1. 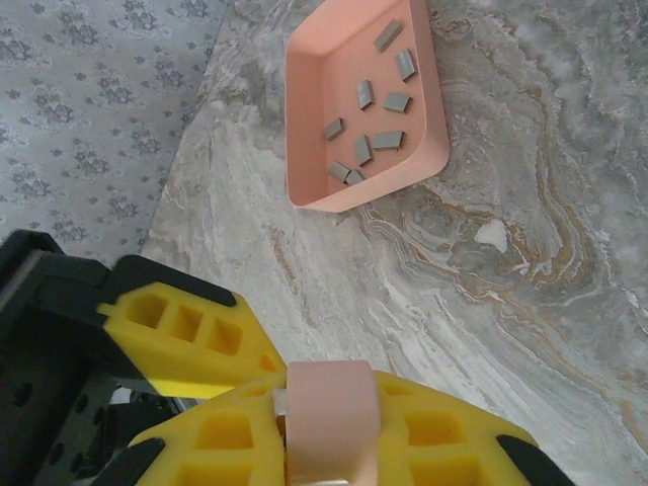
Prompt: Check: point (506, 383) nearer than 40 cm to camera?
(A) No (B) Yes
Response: B

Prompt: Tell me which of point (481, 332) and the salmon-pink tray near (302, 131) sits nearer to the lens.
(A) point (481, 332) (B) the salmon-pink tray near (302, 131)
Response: A

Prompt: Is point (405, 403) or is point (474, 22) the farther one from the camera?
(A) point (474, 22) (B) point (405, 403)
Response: A

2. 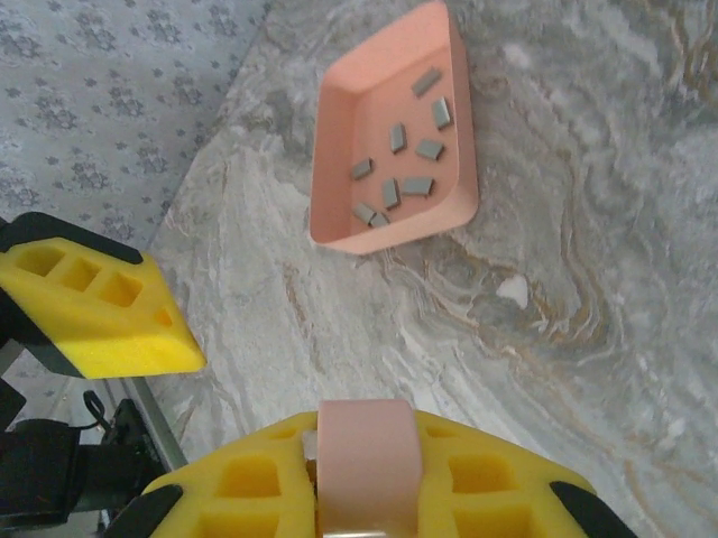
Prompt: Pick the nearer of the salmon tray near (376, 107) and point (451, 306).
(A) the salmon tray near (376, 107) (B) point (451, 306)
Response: B

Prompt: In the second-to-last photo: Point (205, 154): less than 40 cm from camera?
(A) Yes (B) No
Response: B

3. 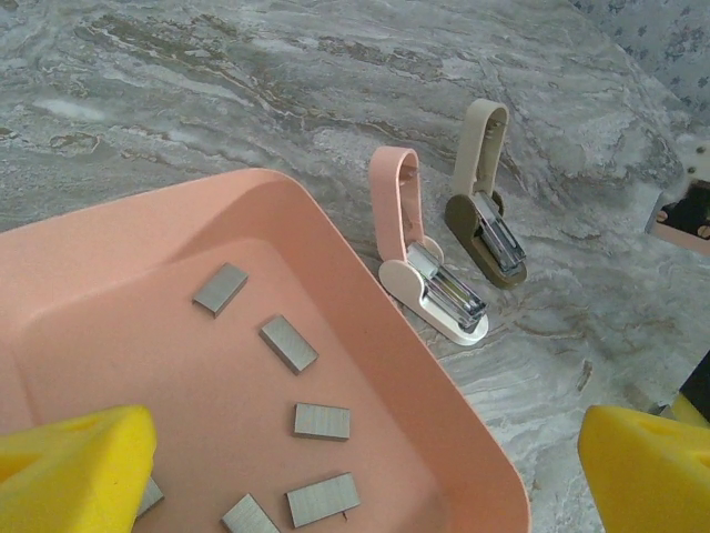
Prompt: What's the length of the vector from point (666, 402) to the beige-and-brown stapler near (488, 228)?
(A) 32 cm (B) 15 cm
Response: B

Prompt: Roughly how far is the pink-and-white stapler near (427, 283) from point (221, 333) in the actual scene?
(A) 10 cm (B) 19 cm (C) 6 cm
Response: A

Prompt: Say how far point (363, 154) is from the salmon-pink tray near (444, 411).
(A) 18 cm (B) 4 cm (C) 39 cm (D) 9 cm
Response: A

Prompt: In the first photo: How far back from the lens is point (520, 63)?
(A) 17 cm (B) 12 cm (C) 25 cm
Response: C

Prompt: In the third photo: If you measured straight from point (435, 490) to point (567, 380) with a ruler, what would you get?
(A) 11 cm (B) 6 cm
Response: A

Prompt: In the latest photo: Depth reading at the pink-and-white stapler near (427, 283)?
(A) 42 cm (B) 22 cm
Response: B

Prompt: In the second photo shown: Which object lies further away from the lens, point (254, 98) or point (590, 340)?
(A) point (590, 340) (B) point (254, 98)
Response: B

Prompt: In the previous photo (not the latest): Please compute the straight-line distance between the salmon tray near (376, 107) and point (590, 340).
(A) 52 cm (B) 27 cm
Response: B

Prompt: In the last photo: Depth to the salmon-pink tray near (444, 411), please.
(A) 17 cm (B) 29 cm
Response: A

